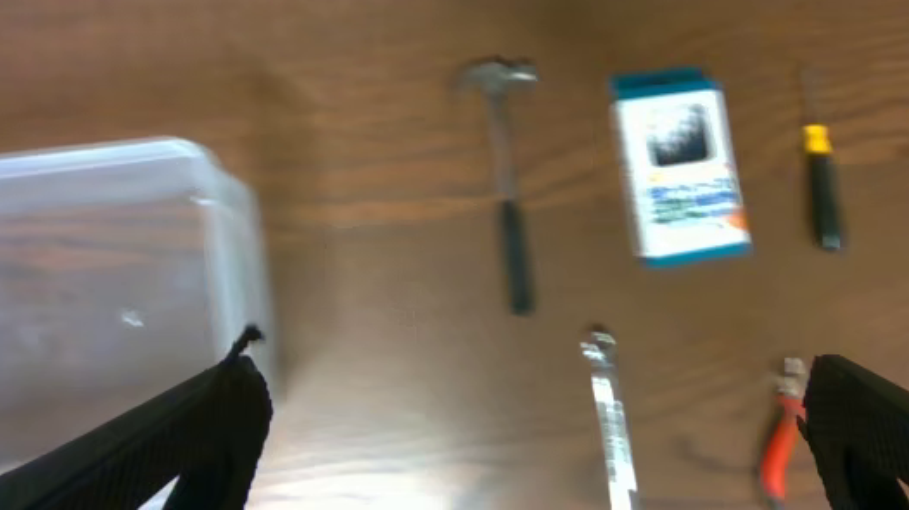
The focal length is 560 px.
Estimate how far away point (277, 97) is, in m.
0.400
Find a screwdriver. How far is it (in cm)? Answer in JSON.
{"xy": [818, 146], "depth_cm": 43.9}
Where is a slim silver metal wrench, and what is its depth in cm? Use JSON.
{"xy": [598, 346], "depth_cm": 40.9}
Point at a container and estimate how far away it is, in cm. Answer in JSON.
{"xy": [127, 274], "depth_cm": 37.2}
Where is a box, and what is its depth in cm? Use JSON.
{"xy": [667, 109], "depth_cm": 41.4}
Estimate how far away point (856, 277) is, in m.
0.443
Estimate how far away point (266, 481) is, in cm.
37.1
